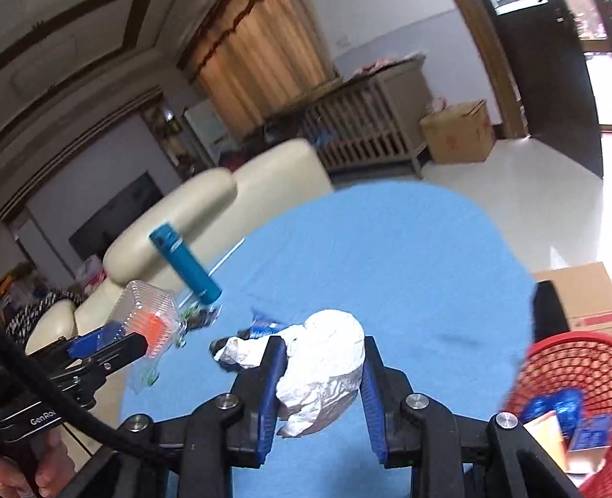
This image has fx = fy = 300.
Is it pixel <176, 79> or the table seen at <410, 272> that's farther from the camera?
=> I think pixel <176, 79>.
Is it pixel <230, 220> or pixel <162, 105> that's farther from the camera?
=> I think pixel <162, 105>.
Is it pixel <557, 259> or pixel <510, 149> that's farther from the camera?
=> I think pixel <510, 149>.
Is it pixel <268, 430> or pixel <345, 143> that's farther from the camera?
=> I think pixel <345, 143>.
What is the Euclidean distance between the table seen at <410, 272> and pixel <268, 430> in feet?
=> Around 1.3 ft, point to point.
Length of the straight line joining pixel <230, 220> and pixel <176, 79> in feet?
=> Somewhere around 14.0 ft.
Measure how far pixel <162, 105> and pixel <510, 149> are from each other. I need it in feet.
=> ~14.8 ft
